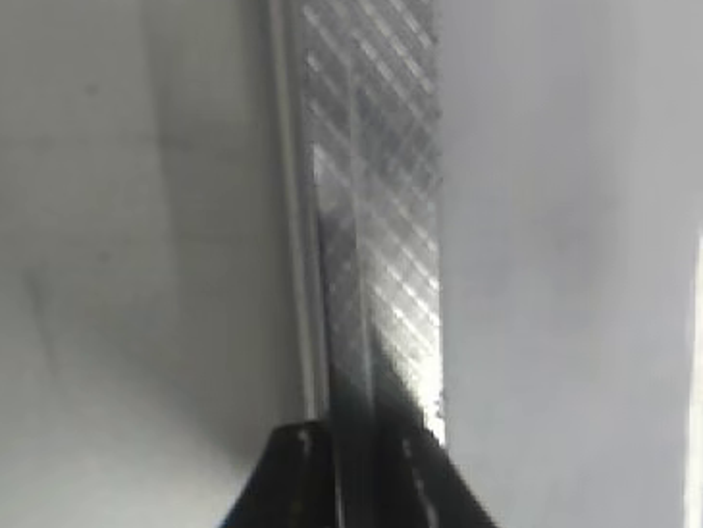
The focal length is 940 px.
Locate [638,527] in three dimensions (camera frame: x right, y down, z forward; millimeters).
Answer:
(40, 37, 137)

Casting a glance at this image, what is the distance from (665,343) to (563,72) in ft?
0.133

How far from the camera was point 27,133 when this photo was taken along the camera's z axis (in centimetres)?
10.3

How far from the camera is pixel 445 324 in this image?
0.382 ft

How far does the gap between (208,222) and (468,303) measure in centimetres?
3.3

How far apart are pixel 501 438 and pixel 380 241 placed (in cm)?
3.6

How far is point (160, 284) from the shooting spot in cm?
11.0

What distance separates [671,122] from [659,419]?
1.61 inches

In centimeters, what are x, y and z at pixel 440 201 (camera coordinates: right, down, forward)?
(1.0, -0.7, 10.8)

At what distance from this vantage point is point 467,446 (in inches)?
4.87

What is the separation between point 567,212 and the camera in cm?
11.6

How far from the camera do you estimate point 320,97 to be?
0.325ft

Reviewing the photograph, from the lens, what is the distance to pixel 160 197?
105 millimetres

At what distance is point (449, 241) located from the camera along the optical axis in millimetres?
113

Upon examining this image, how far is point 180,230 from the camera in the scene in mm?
106

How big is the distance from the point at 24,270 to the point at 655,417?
0.277 feet

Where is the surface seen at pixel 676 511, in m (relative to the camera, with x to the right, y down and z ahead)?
(0.046, 0.035, 0.138)

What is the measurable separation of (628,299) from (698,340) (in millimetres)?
13
